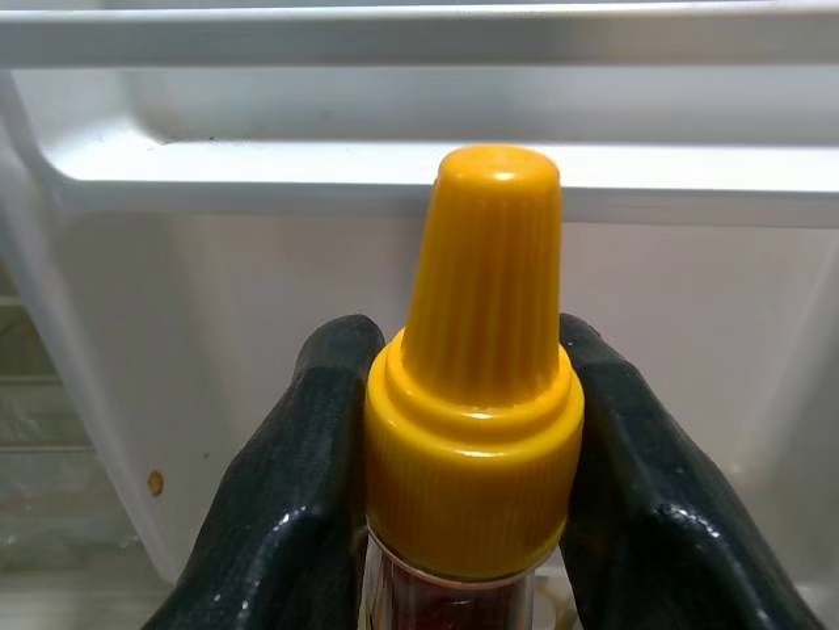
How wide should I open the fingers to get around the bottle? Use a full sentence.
In reality, the bottle is 0.025 meters wide.
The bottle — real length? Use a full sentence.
The longest measurement of the bottle is around 0.054 meters.
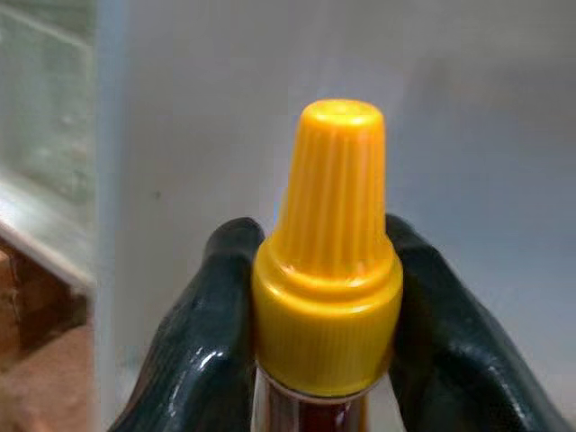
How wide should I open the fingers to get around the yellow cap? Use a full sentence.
In reality, the yellow cap is 0.024 meters wide.
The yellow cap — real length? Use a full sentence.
The longest measurement of the yellow cap is around 0.053 meters.
